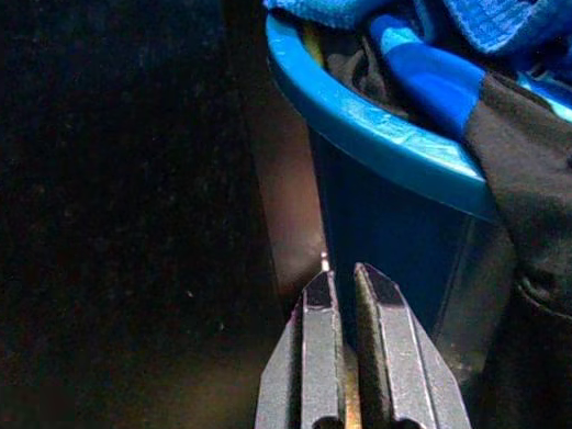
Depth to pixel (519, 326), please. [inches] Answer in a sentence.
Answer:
The distance from the camera to pixel (519, 326) is 4.5 inches.
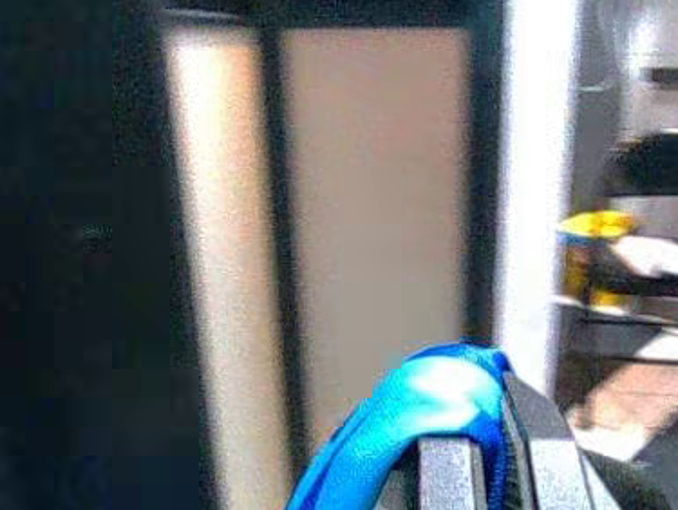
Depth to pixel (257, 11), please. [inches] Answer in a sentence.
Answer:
The distance from the camera to pixel (257, 11) is 39.0 inches.
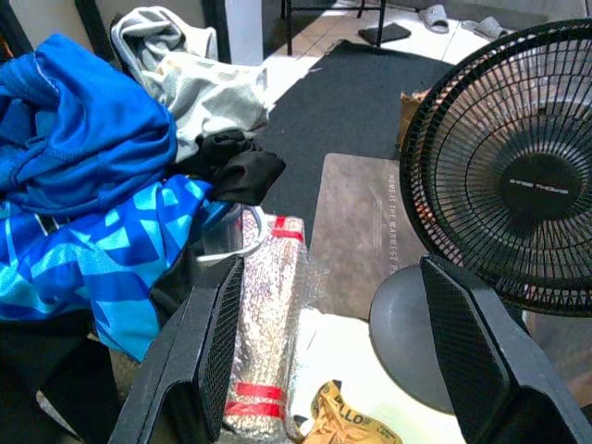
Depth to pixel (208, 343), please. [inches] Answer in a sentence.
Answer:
The distance from the camera to pixel (208, 343) is 3.0 inches.
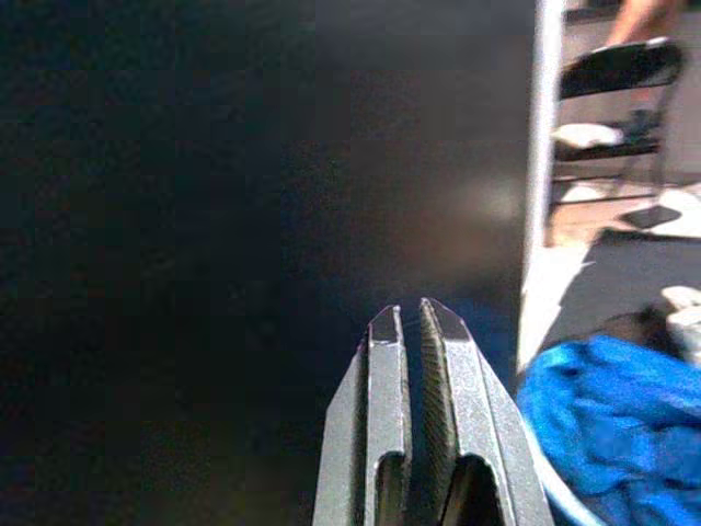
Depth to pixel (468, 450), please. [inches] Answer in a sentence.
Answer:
The distance from the camera to pixel (468, 450) is 2.6 inches.
